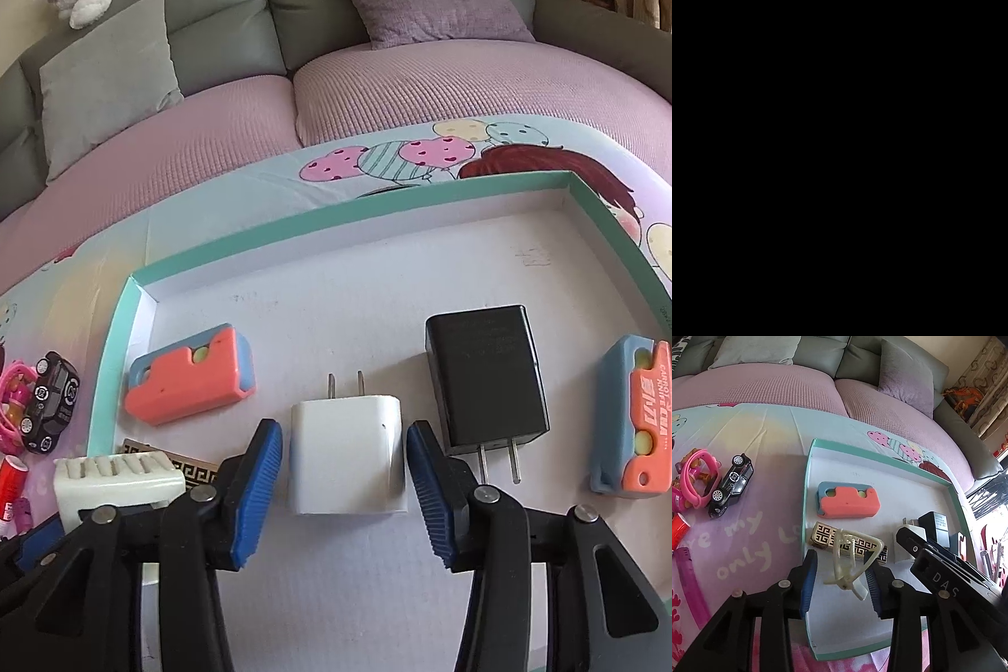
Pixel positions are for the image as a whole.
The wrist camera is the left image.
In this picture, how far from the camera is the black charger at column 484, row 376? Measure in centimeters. Depth: 11.4 cm.
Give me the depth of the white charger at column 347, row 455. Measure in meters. Its depth is about 0.110 m.
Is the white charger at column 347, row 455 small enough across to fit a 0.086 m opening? yes
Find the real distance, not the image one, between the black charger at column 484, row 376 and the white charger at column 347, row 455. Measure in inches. Best guess: 2.2 in.
